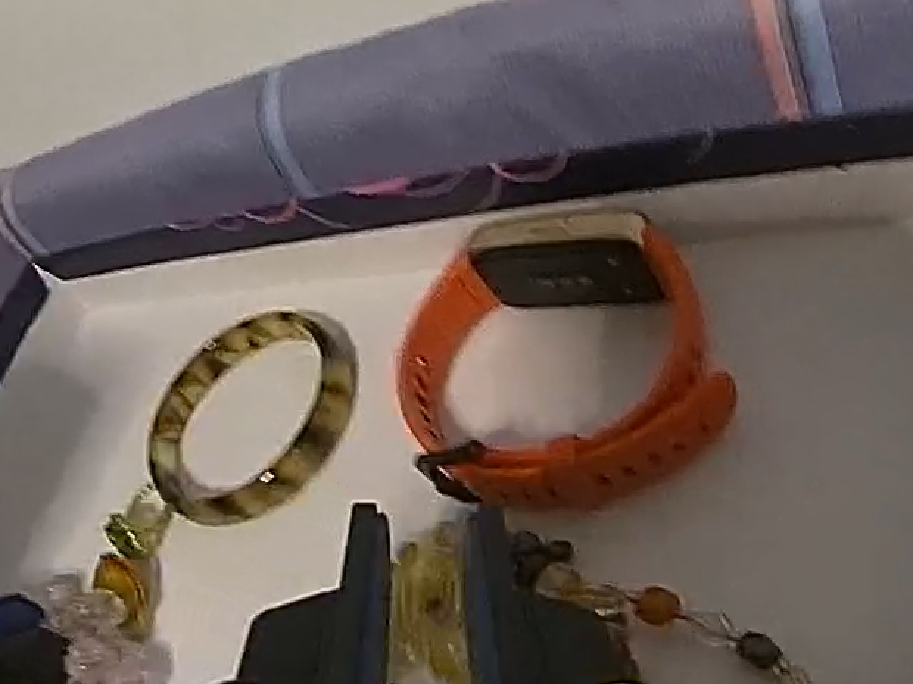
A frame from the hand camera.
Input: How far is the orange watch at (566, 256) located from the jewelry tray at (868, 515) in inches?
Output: 3.2 in
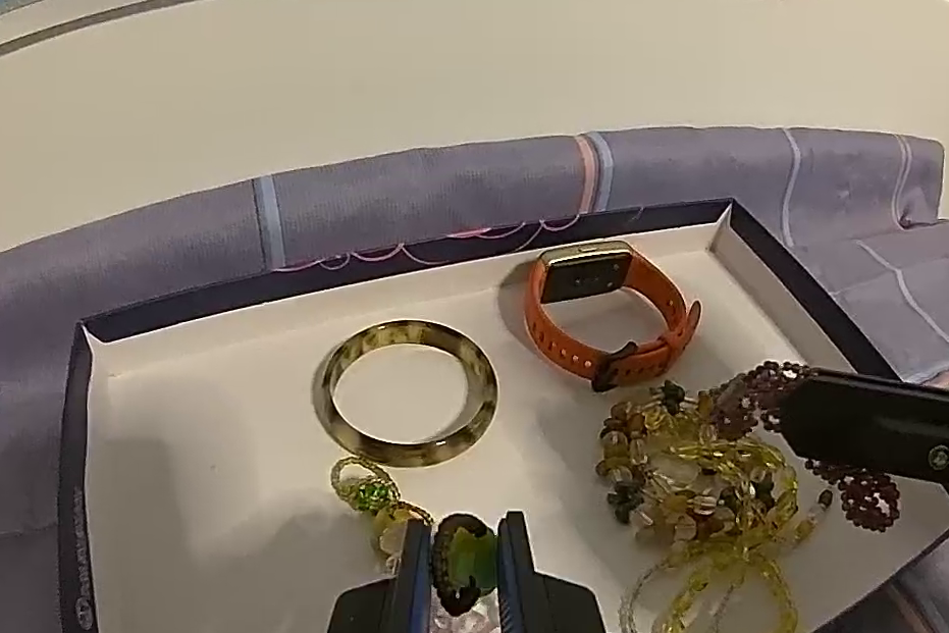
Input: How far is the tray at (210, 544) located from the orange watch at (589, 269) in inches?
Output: 7.1 in
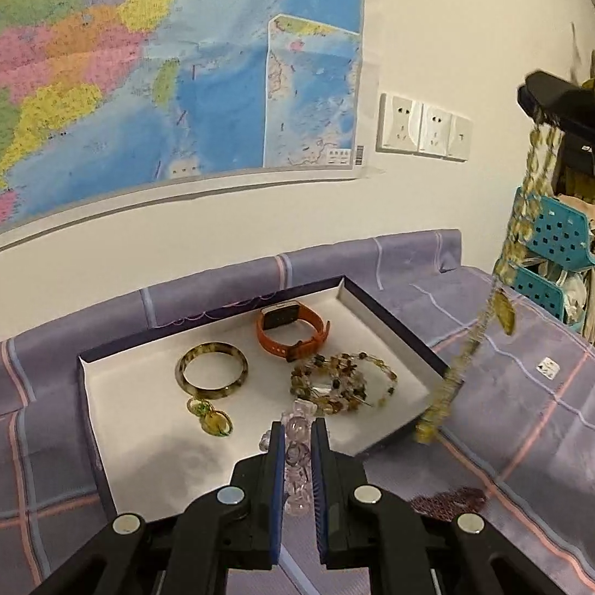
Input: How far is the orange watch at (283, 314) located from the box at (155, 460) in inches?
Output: 7.4 in
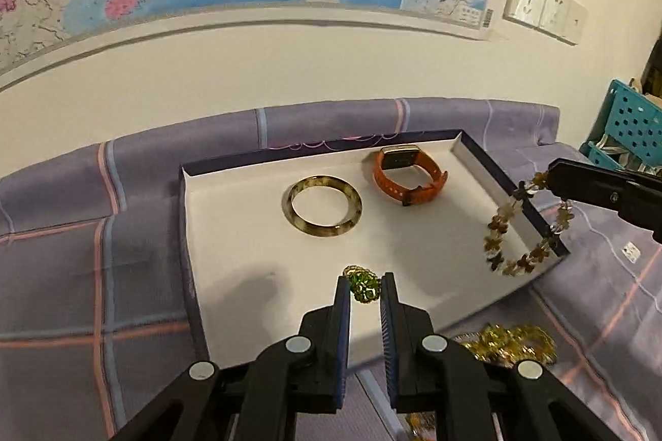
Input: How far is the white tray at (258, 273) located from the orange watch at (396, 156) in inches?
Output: 6.8 in
